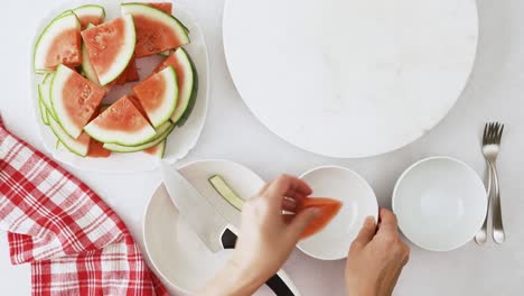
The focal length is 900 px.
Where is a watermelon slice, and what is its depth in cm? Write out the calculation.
Pixel: (183, 83)
Endpoints: (179, 48), (183, 125)
Size in the image = sqrt((183 - 179)^2 + (125 - 48)^2) = 77 px
Actual size ≈ 11.1 cm
Depth = focal length * actual size / size in the image = 900 * 11.1 / 77 = 129.7 cm
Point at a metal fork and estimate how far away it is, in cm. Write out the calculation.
Pixel: (493, 176)
Endpoints: (493, 122), (495, 241)
Size in the image = sqrt((495 - 493)^2 + (241 - 122)^2) = 119 px
Actual size ≈ 18.1 cm
Depth = focal length * actual size / size in the image = 900 * 18.1 / 119 = 136.9 cm
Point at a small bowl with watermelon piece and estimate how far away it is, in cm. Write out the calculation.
Pixel: (336, 211)
Endpoints: (325, 259), (347, 168)
Size in the image = sqrt((347 - 325)^2 + (259 - 168)^2) = 94 px
Actual size ≈ 14.0 cm
Depth = focal length * actual size / size in the image = 900 * 14.0 / 94 = 134.0 cm
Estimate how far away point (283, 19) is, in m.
1.30
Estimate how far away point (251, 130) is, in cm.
137.4
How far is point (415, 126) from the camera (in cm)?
131.8
